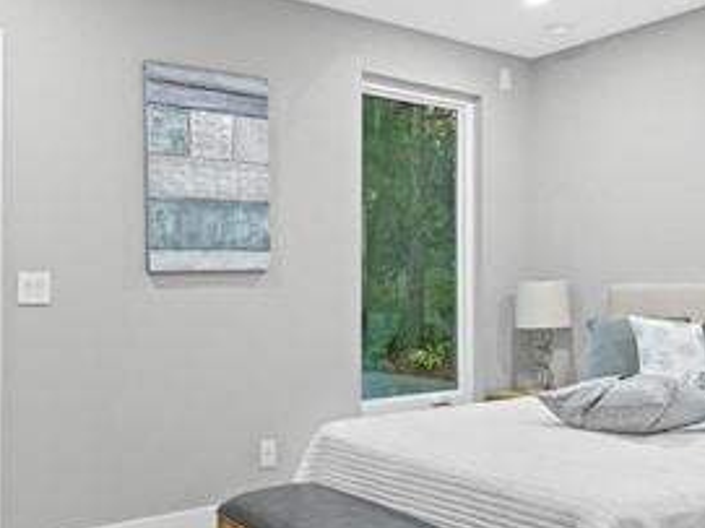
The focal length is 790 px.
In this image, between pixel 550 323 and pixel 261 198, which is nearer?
pixel 261 198

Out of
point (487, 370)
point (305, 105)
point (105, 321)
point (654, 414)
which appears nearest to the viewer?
point (654, 414)

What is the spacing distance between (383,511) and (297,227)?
1.85 metres

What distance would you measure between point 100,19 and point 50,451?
1.80 metres

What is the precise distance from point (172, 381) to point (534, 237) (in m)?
2.53

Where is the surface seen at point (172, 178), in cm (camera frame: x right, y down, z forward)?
(-79, -37, 345)

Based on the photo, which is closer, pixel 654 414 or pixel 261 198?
pixel 654 414

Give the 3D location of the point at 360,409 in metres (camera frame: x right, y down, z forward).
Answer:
(0.04, 0.78, 4.17)

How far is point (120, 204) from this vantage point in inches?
131

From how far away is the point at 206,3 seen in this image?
11.9ft

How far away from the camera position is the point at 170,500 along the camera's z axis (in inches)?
135

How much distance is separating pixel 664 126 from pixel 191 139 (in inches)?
98.4

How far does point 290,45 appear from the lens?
391cm

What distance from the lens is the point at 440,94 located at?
4.62 metres

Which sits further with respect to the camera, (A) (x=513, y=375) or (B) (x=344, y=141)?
(A) (x=513, y=375)

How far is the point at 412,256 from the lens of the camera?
455 cm

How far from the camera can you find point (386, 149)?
4.43 m

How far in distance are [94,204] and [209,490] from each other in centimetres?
139

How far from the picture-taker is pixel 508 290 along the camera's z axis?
485 centimetres

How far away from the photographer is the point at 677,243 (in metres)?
4.23

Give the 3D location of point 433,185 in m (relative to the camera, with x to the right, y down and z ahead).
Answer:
(0.46, -0.45, 4.69)

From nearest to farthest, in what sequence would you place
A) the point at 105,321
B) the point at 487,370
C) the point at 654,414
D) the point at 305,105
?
1. the point at 654,414
2. the point at 105,321
3. the point at 305,105
4. the point at 487,370

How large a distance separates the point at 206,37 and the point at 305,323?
4.69 ft
